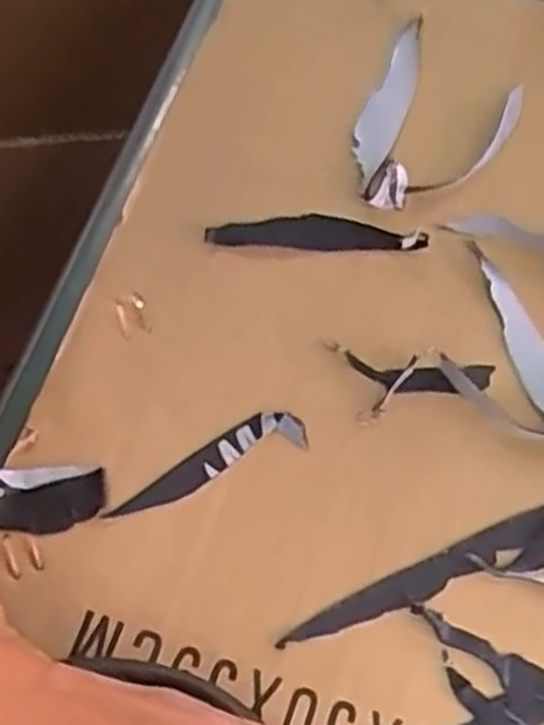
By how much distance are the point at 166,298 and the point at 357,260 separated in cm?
7.2

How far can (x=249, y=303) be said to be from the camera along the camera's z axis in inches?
12.55

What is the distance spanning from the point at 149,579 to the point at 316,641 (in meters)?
0.06

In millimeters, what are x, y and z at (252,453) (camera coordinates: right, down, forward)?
(-7, 32, 295)

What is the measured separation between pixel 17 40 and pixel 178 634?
77.9 centimetres

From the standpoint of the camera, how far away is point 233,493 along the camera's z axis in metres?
0.29

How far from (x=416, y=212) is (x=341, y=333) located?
0.191 feet

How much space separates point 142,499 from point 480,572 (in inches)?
4.46

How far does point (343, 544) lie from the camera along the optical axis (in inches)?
11.16

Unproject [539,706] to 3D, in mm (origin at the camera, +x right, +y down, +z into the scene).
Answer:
(83, 107, 263)

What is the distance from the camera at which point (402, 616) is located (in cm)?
27.4

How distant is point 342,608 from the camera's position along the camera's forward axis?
0.28m

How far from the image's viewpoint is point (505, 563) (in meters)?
0.28

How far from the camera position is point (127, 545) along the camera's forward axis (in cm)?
28.2

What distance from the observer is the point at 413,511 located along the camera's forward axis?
0.29m

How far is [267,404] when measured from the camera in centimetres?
30.2

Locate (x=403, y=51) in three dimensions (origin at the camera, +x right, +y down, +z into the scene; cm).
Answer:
(5.3, -12.3, 35.9)

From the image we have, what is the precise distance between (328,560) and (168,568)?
5.2 cm
